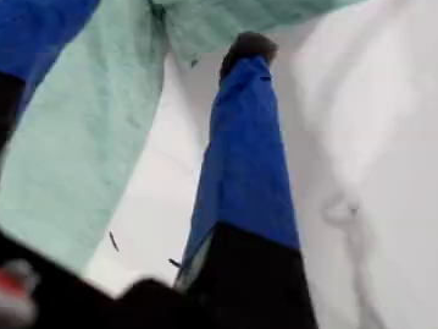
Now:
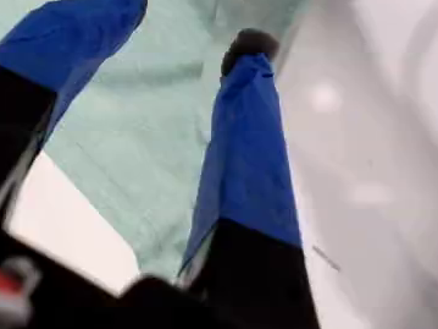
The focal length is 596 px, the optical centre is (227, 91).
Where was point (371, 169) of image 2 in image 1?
[194, 152]
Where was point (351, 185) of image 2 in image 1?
[185, 170]
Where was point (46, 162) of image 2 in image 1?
out of view
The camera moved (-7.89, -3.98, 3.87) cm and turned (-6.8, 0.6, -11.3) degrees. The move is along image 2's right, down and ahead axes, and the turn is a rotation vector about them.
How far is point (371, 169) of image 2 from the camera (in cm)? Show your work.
In image 1: (194, 152)
Lens distortion: small
Corrected for the turn = (194, 152) rotated by (6.8, -0.6, 11.3) degrees = (184, 73)
Shift in x = 184 - 371 = -187 px
Pixels from centre = 184 - 227 = -43 px
Depth = (focal length * move right - pixels from centre * move ahead) / shift = (596 * (-7.89) - (-43) * 3.87) / (-187) = (-4702.44 - (-166.41)) / (-187) = -4536.03 / (-187) = 24.3 cm
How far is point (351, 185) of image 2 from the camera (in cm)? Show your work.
In image 1: (185, 170)
Lens distortion: small
Corrected for the turn = (185, 170) rotated by (6.8, -0.6, 11.3) degrees = (171, 89)
Shift in x = 171 - 351 = -180 px
Pixels from centre = 171 - 227 = -56 px
Depth = (focal length * move right - pixels from centre * move ahead) / shift = (596 * (-7.89) - (-56) * 3.87) / (-180) = (-4702.44 - (-216.72)) / (-180) = -4485.72 / (-180) = 24.9 cm
